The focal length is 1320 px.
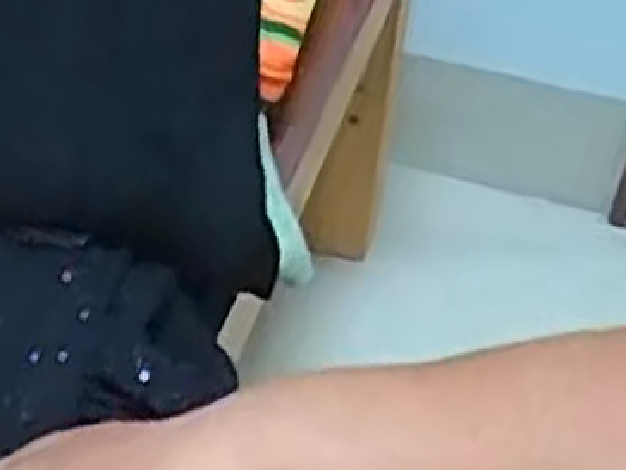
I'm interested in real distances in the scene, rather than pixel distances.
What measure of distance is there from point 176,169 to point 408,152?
0.73m

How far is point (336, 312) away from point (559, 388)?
95.5cm

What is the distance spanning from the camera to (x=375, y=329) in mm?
1368

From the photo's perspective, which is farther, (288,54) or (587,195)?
(587,195)

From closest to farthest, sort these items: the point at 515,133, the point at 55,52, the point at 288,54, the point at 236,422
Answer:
the point at 236,422 → the point at 55,52 → the point at 288,54 → the point at 515,133

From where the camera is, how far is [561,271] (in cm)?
131.7

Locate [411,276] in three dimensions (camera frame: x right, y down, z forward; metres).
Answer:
(0.098, 0.041, 1.345)

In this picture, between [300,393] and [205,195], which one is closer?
[300,393]

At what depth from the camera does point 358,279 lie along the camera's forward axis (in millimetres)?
1332

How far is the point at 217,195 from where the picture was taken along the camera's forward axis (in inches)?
21.79

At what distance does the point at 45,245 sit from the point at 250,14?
5.26 inches

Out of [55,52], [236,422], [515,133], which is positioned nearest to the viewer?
[236,422]

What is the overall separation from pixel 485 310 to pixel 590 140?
21.1 cm

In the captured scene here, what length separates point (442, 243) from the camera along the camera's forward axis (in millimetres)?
1325

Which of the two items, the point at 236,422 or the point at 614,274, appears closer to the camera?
the point at 236,422

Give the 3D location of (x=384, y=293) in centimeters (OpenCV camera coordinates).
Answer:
(7.1, 5.9, 135.4)

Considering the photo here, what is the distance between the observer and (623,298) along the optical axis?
1331 mm

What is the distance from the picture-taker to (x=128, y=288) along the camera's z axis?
505mm

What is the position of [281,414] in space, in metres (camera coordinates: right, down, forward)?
(-0.010, 0.054, 0.401)

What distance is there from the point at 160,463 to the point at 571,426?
12.4 cm

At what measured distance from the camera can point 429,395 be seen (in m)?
0.41

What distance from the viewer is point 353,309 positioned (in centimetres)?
135.4

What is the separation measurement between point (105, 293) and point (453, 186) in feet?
2.67
